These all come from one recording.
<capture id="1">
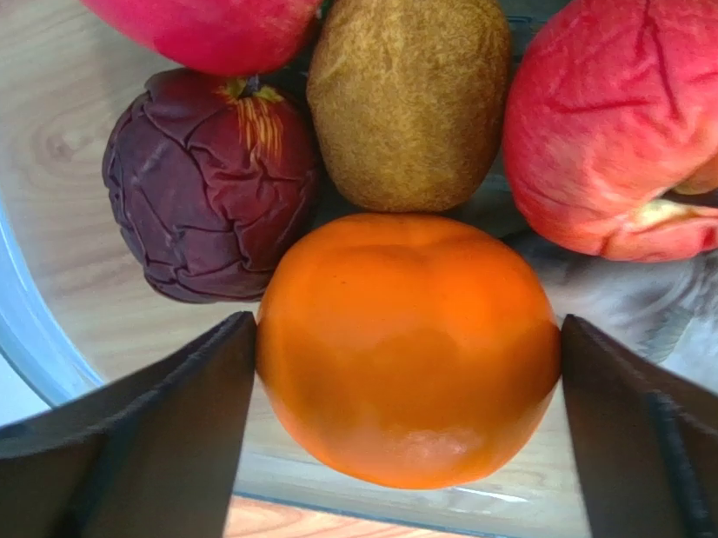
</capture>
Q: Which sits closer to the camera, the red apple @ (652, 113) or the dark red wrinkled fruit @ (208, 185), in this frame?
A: the red apple
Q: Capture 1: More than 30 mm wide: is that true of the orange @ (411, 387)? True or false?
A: true
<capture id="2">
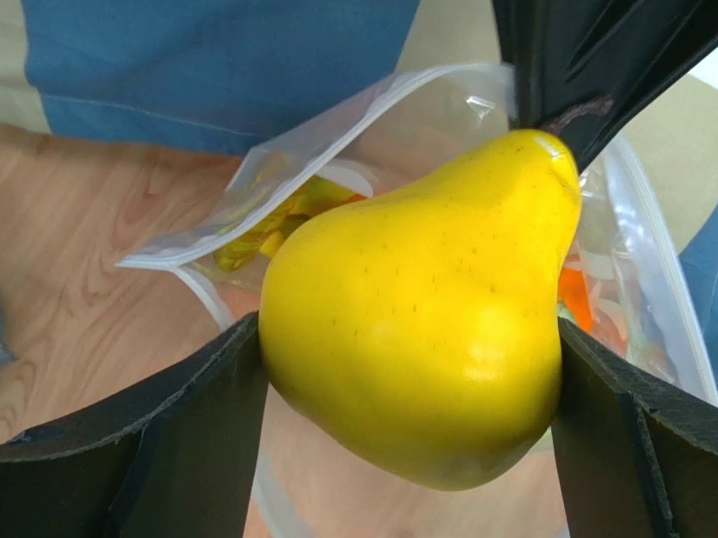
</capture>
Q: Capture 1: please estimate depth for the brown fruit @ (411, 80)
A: 139 mm
